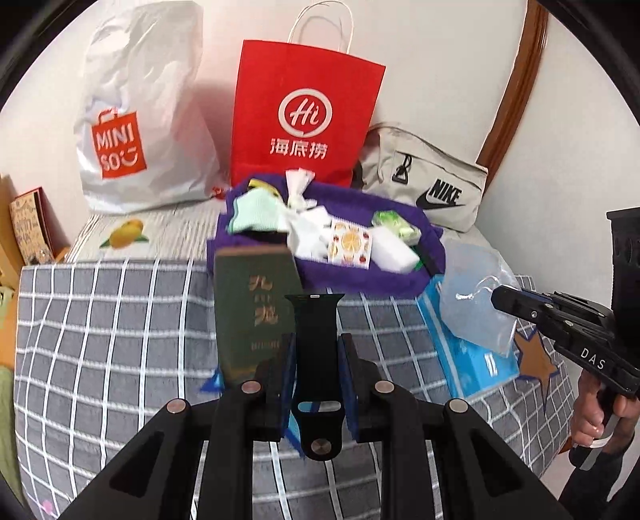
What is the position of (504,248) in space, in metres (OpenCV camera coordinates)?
(0.587, -0.093, 0.598)

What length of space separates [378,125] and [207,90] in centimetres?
34.5

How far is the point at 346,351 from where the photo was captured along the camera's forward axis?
103 millimetres

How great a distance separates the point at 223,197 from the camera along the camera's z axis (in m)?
0.39

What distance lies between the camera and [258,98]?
0.29 meters

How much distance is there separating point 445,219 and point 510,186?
13.63 inches

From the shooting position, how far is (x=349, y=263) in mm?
320

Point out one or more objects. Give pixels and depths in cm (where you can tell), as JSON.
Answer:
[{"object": "checked blanket", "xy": [100, 320]}, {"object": "white shopping bag", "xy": [140, 112], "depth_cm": 18.9}, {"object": "black watch strap", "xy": [317, 332], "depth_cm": 12.4}, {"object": "red paper bag", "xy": [304, 120], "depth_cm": 33.5}, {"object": "dark green tin", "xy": [252, 304], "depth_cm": 19.1}]

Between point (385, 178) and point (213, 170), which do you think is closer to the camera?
point (213, 170)

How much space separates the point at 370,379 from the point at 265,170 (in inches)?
15.71

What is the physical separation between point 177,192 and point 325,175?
10.16 inches

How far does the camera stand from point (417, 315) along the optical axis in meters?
0.31

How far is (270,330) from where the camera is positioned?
0.18 m

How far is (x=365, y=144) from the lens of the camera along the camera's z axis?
45.6cm

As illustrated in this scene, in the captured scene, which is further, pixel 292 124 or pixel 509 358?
pixel 292 124

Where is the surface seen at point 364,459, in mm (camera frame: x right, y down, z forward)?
(44, 163, 173)

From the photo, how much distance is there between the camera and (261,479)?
0.15 m

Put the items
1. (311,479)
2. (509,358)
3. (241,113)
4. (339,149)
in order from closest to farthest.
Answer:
(311,479)
(509,358)
(241,113)
(339,149)
